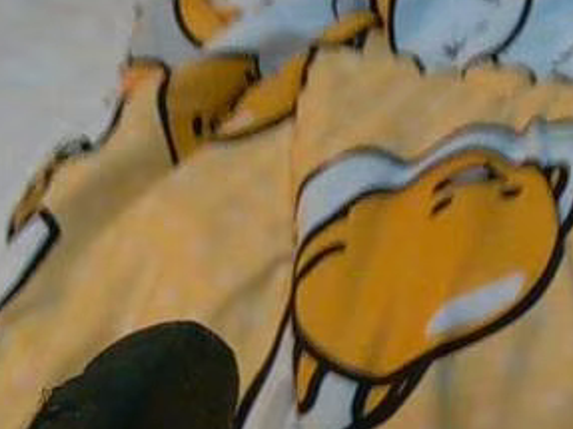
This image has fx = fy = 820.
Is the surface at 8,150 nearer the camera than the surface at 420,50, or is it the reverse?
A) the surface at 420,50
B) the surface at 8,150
A)
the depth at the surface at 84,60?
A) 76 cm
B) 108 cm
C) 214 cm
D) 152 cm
A)
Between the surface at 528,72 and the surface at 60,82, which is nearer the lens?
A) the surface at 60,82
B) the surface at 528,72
B)
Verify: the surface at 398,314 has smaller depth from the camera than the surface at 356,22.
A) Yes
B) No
A)
